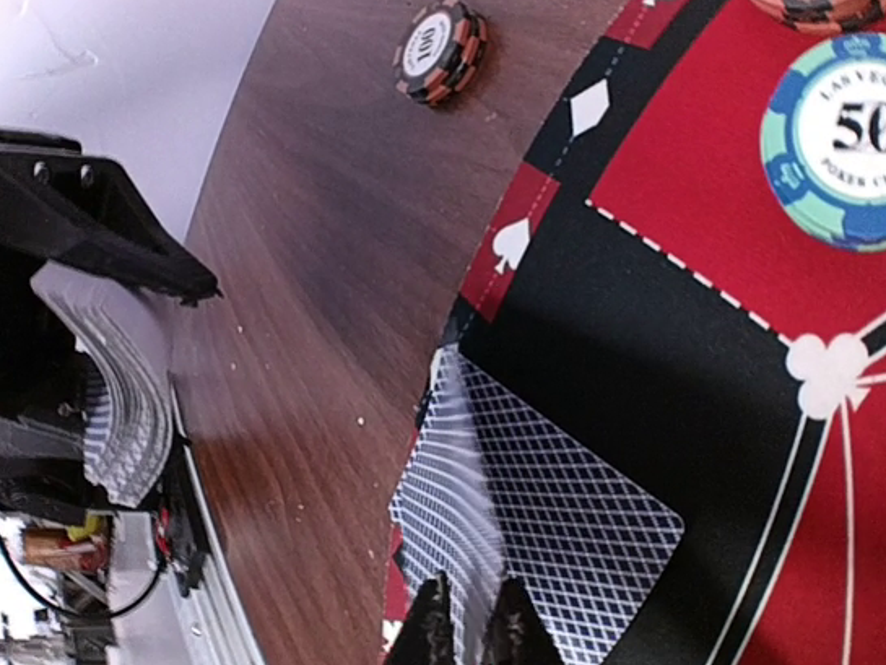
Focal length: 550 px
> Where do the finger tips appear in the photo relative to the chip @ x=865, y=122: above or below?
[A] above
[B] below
B
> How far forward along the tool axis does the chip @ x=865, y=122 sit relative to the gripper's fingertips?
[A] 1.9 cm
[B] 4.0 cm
A
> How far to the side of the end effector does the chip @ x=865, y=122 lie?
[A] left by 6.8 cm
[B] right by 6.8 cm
B
